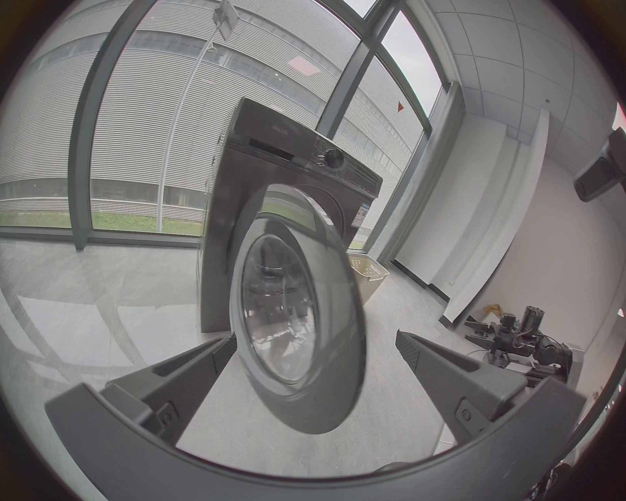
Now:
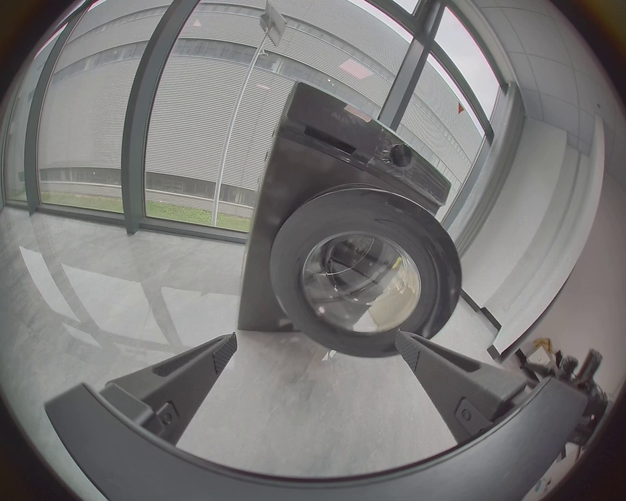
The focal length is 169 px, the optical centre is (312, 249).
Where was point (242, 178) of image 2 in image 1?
[186, 178]
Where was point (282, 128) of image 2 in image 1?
[228, 140]
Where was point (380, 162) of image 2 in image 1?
[315, 166]
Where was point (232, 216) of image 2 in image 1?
[177, 220]
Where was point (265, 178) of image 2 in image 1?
[214, 186]
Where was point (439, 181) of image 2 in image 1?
[370, 178]
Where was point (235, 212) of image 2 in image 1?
[180, 215]
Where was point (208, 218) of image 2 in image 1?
[151, 224]
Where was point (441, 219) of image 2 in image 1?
[383, 208]
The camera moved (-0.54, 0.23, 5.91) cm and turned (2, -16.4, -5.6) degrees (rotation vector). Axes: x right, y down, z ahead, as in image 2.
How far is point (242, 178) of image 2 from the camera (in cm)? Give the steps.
Match in image 1: (186, 178)
Lens distortion: too large to triangulate
Depth ≈ 97.3 cm
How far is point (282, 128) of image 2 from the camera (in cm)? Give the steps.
Match in image 1: (228, 140)
Lens distortion: too large to triangulate
Depth ≈ 28.2 cm
